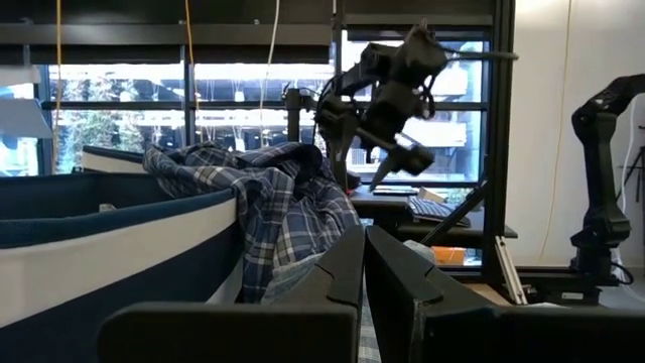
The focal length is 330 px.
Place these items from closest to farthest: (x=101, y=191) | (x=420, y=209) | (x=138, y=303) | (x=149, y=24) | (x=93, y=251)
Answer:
(x=93, y=251)
(x=138, y=303)
(x=101, y=191)
(x=420, y=209)
(x=149, y=24)

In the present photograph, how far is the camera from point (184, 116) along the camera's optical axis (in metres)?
2.868

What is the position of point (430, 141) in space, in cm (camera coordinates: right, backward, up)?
(99.9, -309.0, 40.7)

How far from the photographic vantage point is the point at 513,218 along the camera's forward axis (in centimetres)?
265.9

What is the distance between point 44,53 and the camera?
260.5cm

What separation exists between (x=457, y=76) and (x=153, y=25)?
2601mm

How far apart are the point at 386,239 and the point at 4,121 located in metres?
3.478

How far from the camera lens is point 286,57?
8.969 feet

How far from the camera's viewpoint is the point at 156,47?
2.623 meters

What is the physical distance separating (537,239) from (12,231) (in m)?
3.158

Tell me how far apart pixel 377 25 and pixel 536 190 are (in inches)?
73.30

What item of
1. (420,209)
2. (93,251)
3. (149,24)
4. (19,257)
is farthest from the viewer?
(149,24)

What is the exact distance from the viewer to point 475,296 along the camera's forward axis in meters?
0.060

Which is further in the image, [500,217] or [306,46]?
[306,46]

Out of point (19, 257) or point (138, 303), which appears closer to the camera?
point (19, 257)

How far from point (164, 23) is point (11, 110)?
1.348 m

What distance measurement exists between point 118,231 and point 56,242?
31 mm

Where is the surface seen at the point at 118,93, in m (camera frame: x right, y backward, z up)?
(-1.826, -2.852, 0.806)

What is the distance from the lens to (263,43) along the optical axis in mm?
2565

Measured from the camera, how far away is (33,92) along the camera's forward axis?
2718mm

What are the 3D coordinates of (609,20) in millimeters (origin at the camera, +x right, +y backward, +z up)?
(2217, -2527, 1281)

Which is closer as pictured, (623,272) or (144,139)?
(623,272)

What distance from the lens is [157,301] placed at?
0.218 meters
